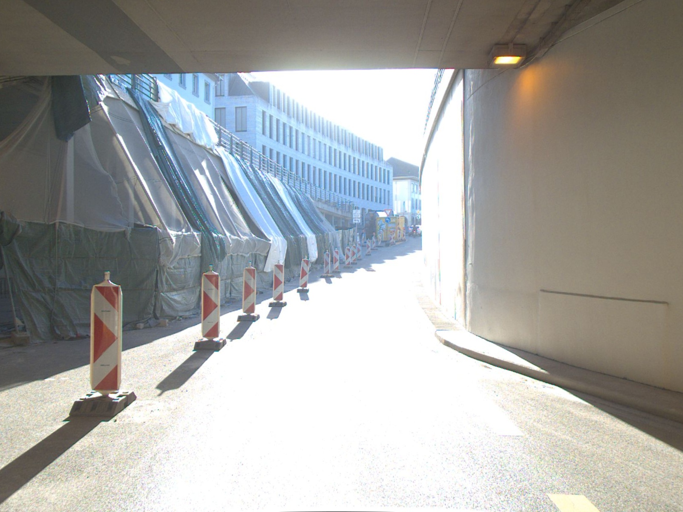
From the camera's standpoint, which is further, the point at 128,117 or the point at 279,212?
the point at 279,212

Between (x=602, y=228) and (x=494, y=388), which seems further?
(x=602, y=228)

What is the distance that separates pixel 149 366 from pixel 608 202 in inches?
251

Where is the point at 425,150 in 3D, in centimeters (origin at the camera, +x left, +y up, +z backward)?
(-306, 363, -2502)

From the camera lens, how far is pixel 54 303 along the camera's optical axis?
40.1 feet

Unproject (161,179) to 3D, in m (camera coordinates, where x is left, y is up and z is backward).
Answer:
(4.47, 1.81, -17.04)

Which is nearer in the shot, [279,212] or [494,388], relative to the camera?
[494,388]

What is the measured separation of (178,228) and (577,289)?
10.1 meters

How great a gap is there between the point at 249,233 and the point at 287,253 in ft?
21.4

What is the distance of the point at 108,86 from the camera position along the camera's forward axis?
1679 centimetres

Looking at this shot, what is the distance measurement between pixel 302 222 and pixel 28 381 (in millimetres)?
31843

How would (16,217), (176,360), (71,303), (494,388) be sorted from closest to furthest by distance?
1. (494,388)
2. (176,360)
3. (16,217)
4. (71,303)

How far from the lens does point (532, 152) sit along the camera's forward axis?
33.8 feet

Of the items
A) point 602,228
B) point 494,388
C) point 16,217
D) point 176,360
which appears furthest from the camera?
point 16,217

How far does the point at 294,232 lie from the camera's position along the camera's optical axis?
34.2 meters

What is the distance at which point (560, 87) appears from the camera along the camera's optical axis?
960 cm

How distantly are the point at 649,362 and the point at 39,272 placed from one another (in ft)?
32.5

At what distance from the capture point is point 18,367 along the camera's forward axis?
9143 mm

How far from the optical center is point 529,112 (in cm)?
1037

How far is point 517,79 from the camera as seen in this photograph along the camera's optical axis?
10.7 meters

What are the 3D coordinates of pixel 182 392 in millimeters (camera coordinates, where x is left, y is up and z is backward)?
(1774, -1455, -7699)

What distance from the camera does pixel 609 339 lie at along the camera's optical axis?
341 inches

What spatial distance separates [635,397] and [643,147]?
9.09 feet
